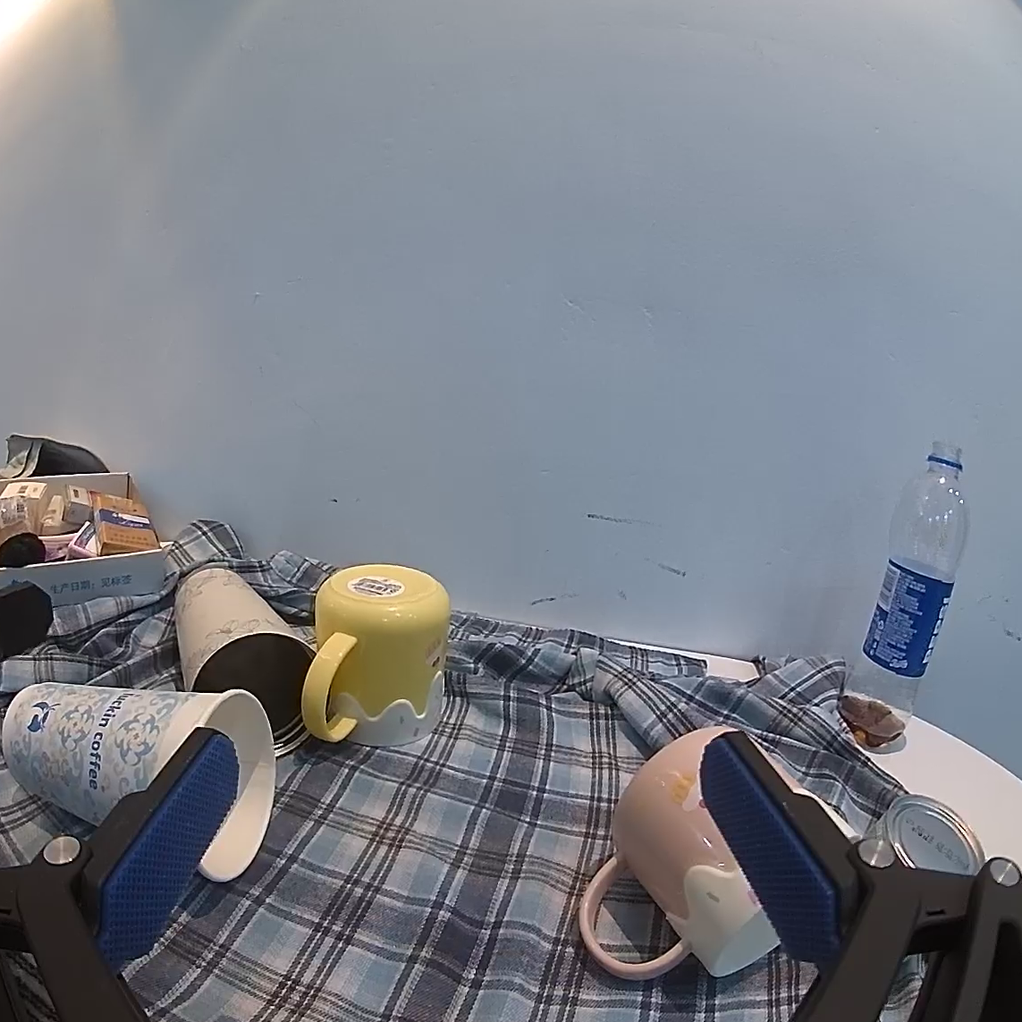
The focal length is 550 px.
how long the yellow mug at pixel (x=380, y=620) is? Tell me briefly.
111mm, roughly.
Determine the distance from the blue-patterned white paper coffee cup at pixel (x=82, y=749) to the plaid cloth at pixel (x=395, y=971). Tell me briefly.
Estimated: 160mm.
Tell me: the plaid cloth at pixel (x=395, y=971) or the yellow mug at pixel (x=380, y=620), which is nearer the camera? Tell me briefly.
The plaid cloth.
